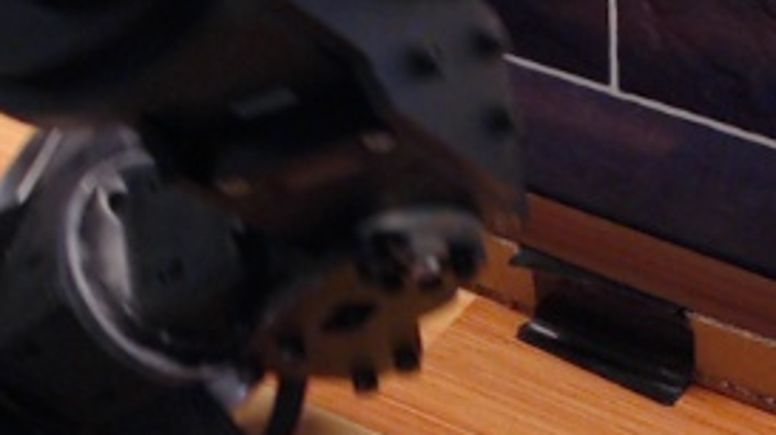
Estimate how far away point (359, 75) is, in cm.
21.7
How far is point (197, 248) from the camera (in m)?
0.28
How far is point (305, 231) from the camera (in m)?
0.25
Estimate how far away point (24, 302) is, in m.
0.31
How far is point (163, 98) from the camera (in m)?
0.18
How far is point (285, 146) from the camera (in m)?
0.23
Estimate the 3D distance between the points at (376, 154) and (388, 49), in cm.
1.6
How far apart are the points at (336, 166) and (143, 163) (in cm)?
8.8
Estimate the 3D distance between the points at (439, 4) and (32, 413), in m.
0.13
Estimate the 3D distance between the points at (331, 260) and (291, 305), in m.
0.01
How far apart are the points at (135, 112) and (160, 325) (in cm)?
10.6
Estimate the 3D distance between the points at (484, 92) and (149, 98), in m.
0.07
